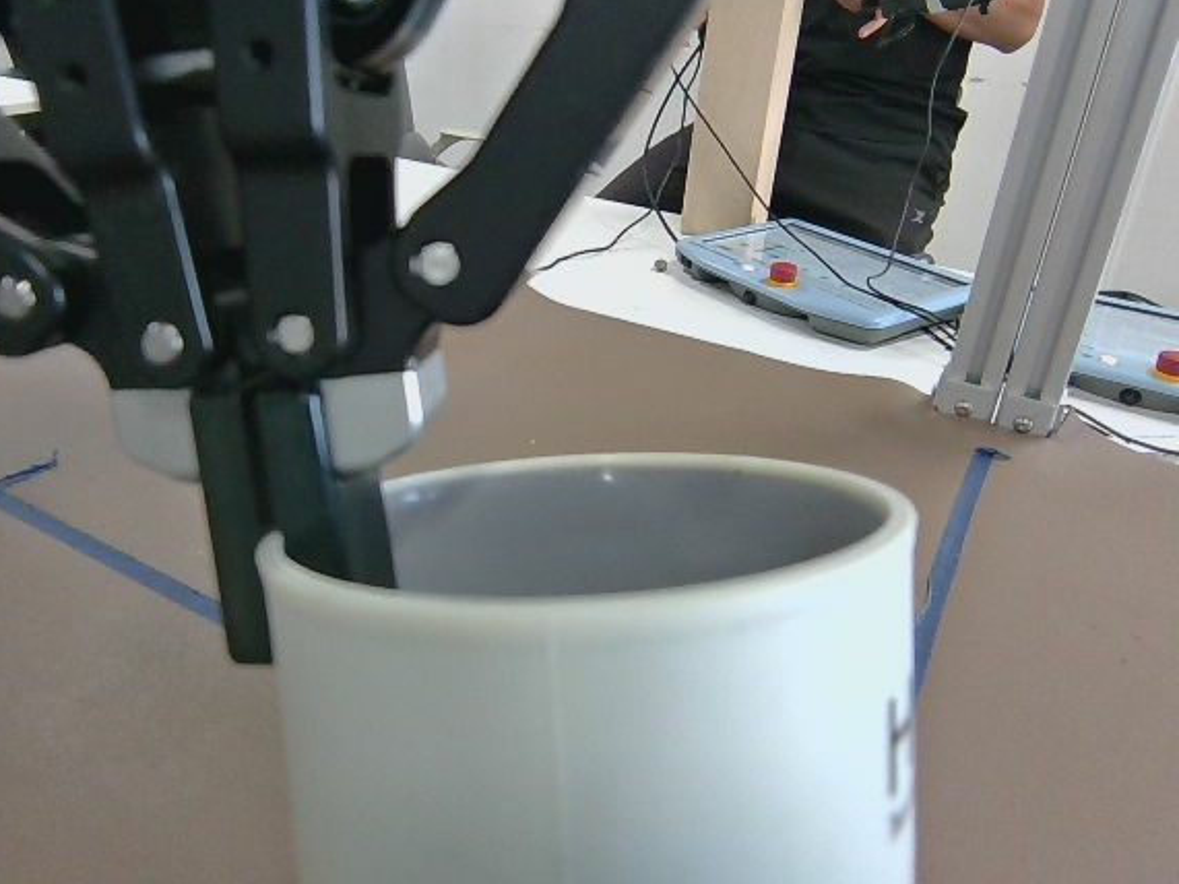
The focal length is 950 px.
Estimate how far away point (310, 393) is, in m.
0.123
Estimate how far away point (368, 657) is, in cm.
9.9
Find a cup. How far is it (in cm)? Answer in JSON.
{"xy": [630, 672], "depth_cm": 9.2}
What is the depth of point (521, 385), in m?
0.596
